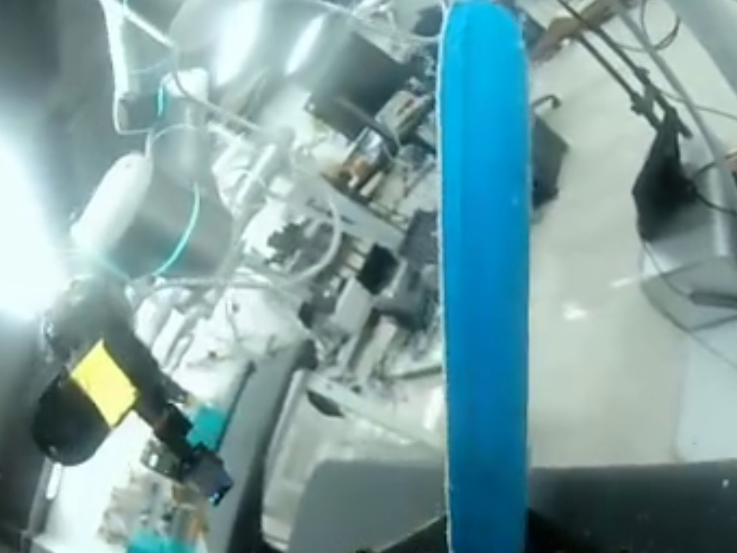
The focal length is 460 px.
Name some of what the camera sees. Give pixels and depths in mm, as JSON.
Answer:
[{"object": "blue underside", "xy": [482, 248], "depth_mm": 61}]

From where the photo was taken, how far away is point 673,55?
1742mm

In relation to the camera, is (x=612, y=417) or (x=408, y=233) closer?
(x=612, y=417)

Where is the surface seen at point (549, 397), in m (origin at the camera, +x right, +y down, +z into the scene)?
(0.557, 0.375, 1.307)

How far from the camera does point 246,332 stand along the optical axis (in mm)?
5031

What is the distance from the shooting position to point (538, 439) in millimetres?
1245

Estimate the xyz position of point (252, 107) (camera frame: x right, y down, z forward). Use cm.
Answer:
(-174.9, -239.9, 610.9)

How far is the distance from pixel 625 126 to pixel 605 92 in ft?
1.816

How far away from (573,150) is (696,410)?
171.6cm

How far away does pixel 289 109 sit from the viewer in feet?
20.301

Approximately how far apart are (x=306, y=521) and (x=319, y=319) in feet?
9.783

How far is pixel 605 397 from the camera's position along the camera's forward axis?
1.095 meters

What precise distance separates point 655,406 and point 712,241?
470 millimetres

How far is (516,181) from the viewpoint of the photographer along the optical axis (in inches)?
2.35

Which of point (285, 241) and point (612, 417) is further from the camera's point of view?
point (285, 241)

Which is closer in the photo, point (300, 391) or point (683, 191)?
point (683, 191)

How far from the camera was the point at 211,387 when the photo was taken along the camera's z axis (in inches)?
198.32

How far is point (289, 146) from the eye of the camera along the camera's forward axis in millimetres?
1910
